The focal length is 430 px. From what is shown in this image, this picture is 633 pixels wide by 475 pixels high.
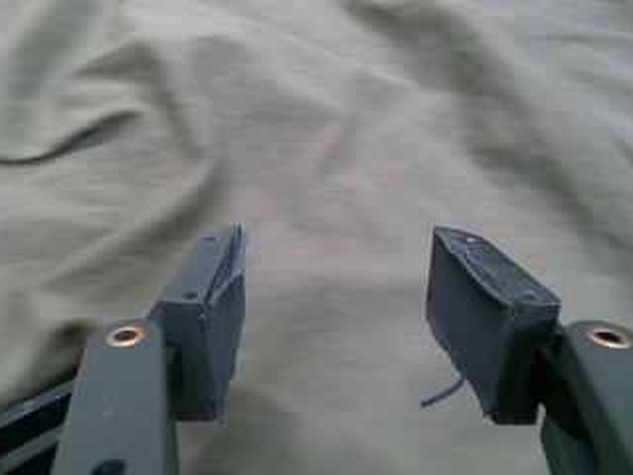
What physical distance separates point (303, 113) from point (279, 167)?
0.110 ft

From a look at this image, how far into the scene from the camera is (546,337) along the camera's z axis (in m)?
0.072

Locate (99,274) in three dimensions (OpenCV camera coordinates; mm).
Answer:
(-77, 13, 150)

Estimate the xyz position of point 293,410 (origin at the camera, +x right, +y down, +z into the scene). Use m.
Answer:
(-0.007, 0.056, 0.138)

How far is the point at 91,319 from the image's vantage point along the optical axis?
140 millimetres

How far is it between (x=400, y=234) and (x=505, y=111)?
10.2cm

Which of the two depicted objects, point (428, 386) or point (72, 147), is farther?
point (72, 147)

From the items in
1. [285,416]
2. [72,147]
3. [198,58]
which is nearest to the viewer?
[285,416]

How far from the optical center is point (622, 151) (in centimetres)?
23.5

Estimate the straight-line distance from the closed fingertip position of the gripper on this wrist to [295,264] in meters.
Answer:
0.054

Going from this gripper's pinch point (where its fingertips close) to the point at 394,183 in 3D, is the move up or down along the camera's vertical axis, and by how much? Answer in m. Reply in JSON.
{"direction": "up", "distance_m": 0.032}

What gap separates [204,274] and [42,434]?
35 mm

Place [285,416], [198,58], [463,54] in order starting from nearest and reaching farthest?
[285,416], [198,58], [463,54]

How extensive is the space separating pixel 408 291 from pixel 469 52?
0.158m

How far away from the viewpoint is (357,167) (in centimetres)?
19.5

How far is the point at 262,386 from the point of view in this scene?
5.53 inches

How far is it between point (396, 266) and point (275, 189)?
2.32 inches

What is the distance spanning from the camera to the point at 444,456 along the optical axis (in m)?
0.140

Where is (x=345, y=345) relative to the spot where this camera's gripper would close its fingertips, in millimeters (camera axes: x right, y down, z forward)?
(5, 31, 39)

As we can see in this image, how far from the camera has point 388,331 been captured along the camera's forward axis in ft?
0.520

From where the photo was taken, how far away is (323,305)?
0.159 m

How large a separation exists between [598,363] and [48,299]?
153 mm

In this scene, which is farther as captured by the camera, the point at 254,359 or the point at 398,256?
the point at 398,256

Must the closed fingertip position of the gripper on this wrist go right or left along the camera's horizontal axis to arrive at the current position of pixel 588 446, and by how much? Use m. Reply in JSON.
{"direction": "right", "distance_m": 0.033}

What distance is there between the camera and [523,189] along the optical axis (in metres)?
0.207

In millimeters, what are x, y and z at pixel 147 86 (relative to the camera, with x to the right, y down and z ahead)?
(-79, -71, 197)

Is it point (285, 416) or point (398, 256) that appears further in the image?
point (398, 256)
